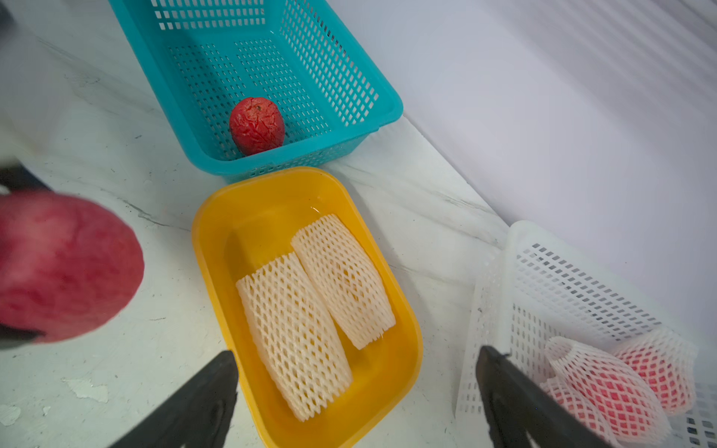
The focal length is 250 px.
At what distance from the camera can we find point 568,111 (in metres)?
0.345

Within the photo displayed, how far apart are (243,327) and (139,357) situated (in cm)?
9.3

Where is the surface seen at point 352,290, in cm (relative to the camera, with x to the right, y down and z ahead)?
(-0.1, 6.8, 25.4)

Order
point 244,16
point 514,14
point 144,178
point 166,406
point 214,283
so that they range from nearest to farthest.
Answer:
1. point 166,406
2. point 214,283
3. point 144,178
4. point 514,14
5. point 244,16

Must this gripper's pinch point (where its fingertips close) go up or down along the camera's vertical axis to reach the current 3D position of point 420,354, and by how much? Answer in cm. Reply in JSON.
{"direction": "down", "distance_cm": 7.4}

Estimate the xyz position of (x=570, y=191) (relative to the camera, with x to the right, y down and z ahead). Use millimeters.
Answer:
(335, -39, 389)

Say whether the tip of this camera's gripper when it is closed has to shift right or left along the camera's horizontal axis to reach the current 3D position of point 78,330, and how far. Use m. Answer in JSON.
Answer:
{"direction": "left", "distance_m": 0.139}

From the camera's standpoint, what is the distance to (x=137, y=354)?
231 millimetres

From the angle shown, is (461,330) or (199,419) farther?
(461,330)

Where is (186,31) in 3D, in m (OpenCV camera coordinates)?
(-0.265, -0.275, 0.395)

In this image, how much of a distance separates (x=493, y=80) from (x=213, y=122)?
422mm

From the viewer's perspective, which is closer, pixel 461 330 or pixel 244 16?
pixel 461 330

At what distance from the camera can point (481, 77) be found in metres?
0.398

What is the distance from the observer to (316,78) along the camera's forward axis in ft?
1.408

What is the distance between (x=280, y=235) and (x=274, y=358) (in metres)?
0.134

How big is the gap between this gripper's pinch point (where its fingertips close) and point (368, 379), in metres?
0.212

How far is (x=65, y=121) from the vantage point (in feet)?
0.970

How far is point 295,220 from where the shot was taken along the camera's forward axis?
0.330 meters

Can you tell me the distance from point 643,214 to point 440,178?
0.272 metres

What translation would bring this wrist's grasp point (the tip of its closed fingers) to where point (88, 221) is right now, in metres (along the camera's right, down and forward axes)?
(-0.133, -0.049, 0.030)

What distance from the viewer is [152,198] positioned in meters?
0.290

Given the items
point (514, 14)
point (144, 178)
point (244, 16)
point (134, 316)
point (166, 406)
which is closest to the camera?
point (166, 406)

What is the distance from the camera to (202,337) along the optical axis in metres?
0.252

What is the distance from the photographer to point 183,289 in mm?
263

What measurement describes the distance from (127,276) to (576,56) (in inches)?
19.49

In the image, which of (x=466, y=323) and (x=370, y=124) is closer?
(x=370, y=124)

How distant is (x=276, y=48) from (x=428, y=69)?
278mm
